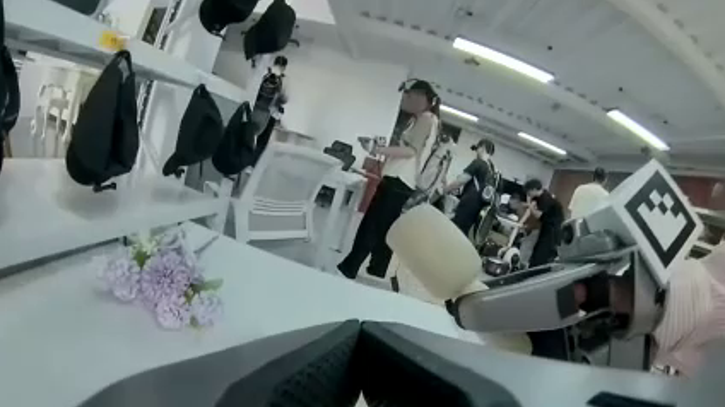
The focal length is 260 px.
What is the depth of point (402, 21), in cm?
305.8
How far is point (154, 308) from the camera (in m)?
0.276
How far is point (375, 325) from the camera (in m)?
0.101
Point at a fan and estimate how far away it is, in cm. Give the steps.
Location: (430, 253)
Edges: (415, 277), (462, 233)
Size in pixels = sqrt((462 - 415)^2 + (277 - 233)^2) = 64 px
True size: about 4.4 cm
Distance = focal length * true size / size in pixels = 260 * 4.4 / 64 = 17.9 cm
